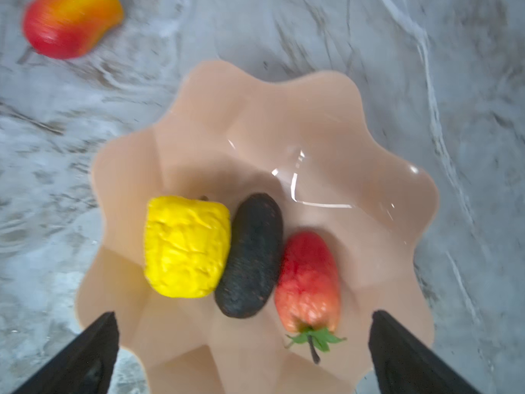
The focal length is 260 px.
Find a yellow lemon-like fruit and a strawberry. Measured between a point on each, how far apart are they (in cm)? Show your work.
Yellow lemon-like fruit: pixel (187, 225), depth ≈ 16.5 cm
Strawberry: pixel (308, 289), depth ≈ 18.2 cm
Offset across the image ≈ 9.3 cm
Depth offset = 18.2 - 16.5 = 1.7 cm
Total distance = sqrt(offset across the image^2 + depth offset^2) = sqrt(9.3^2 + 1.7^2) = 9.5 cm
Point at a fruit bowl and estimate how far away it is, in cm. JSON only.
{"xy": [246, 135], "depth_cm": 21.9}
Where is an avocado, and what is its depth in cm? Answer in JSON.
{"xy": [249, 278], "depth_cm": 18.6}
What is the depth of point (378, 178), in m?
0.201
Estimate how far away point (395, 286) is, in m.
0.194
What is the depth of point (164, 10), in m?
0.252
